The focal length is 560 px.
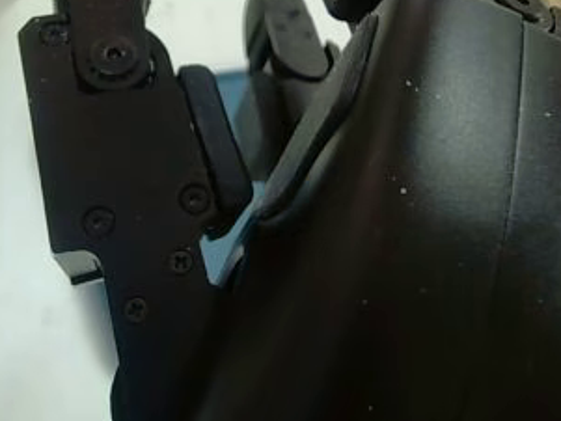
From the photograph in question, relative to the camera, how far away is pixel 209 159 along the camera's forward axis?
8.1 centimetres

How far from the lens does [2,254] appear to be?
0.249m

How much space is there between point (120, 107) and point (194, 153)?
13 mm

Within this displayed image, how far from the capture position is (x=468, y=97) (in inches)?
2.69

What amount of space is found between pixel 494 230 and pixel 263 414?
0.101ft

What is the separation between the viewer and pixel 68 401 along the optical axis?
0.263 metres

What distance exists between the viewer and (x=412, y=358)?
2.30 inches

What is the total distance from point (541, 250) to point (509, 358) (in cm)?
1.2

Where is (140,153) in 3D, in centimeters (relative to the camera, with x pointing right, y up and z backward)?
(-1.9, 0.8, -7.6)

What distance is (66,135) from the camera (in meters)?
0.075

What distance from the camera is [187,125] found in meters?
0.080

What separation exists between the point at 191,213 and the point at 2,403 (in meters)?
0.208

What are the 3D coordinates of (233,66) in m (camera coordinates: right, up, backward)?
(-0.037, 0.115, -0.436)

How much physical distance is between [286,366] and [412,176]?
0.078 feet

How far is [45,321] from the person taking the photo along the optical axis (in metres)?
0.261

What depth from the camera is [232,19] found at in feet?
1.470

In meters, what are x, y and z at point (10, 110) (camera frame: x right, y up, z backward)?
(-0.133, 0.048, -0.264)

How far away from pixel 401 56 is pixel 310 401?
4.0 centimetres
